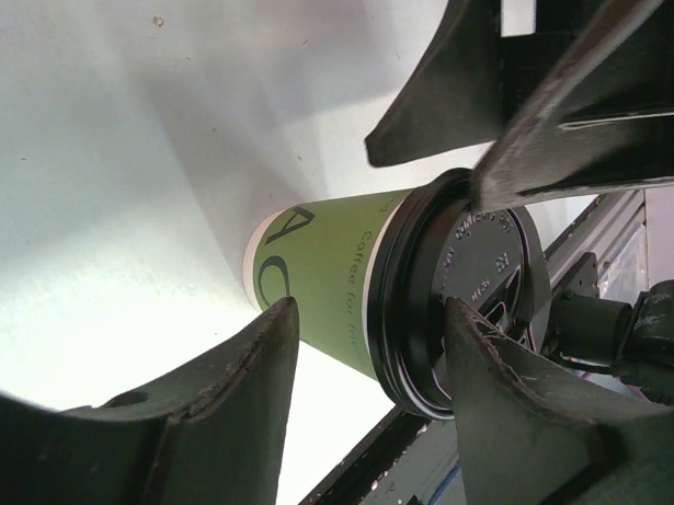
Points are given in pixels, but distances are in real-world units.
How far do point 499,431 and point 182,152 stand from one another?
175 mm

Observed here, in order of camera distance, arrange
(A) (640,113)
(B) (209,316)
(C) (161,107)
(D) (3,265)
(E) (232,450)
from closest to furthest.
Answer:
(E) (232,450), (A) (640,113), (D) (3,265), (C) (161,107), (B) (209,316)

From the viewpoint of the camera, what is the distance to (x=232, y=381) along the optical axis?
84 mm

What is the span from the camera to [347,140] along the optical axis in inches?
10.48

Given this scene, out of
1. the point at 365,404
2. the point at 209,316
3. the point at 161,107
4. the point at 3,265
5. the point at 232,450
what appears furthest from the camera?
the point at 365,404

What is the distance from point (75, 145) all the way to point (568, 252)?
1.483 ft

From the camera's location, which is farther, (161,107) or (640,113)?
(161,107)

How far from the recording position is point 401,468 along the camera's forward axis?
0.321 meters

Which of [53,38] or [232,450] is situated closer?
[232,450]

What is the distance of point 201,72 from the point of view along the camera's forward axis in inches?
8.19

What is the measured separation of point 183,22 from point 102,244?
0.321 ft

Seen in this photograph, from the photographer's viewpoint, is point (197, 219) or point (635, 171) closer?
point (635, 171)

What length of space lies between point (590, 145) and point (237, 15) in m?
0.162

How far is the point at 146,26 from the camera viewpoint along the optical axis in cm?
19.2

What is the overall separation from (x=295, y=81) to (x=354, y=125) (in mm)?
44

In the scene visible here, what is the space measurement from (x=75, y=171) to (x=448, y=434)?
306 millimetres

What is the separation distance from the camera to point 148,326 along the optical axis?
0.204 metres

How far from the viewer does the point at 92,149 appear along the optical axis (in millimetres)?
184

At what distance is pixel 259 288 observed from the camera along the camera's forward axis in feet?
0.703

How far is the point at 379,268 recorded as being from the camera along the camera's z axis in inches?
5.49

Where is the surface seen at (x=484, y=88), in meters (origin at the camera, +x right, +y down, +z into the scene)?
(0.072, -0.080, 0.223)

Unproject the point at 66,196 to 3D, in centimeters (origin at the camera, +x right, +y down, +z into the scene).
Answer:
(-9.9, -2.1, 18.0)

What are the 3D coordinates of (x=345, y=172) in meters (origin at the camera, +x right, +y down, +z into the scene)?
(0.006, -0.045, 0.267)
